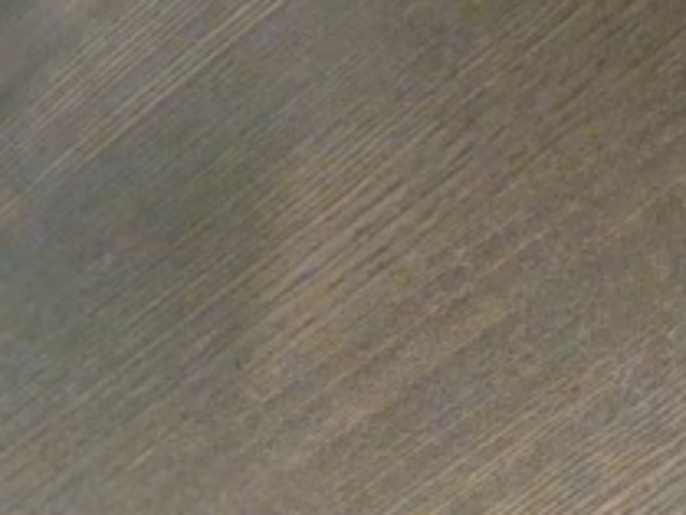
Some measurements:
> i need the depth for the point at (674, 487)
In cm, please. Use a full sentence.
The estimated depth of the point at (674, 487) from the camera is 31.3 cm.
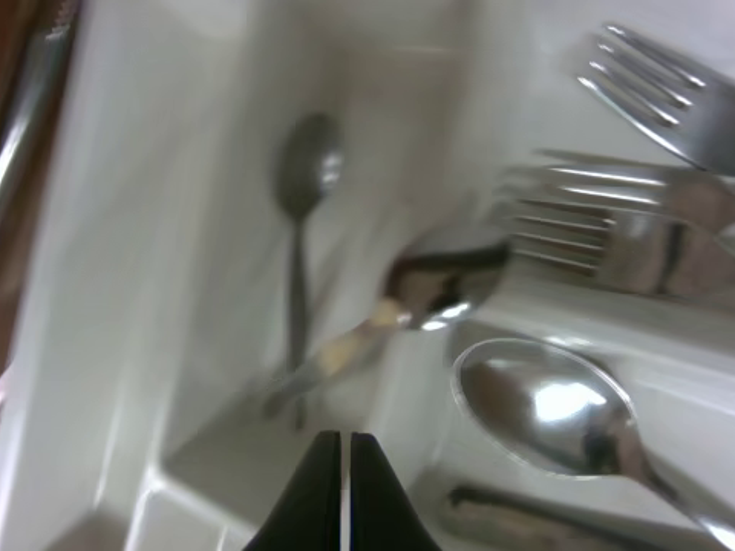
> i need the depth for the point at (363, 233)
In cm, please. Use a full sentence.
The estimated depth of the point at (363, 233) from the camera is 21.0 cm.
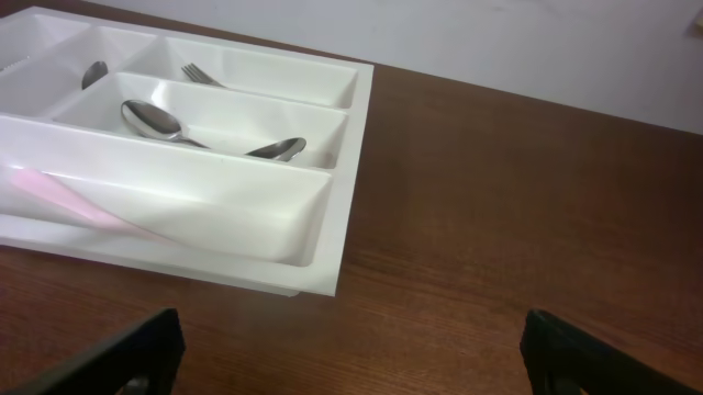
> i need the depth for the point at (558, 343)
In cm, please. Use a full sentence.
The estimated depth of the point at (558, 343) from the camera is 7.8 cm.
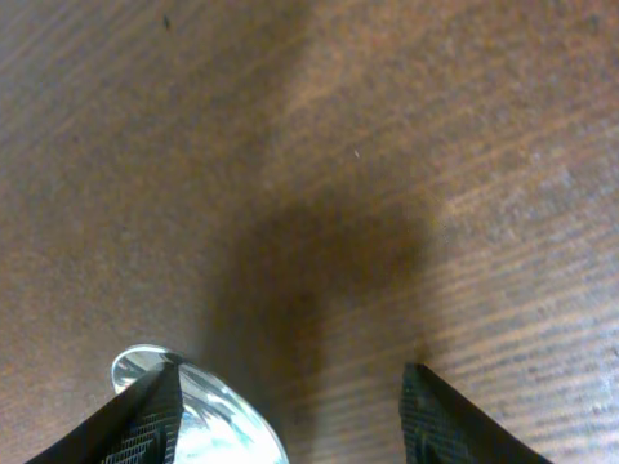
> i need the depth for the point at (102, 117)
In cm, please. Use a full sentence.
The estimated depth of the point at (102, 117) from the camera is 12.3 cm.
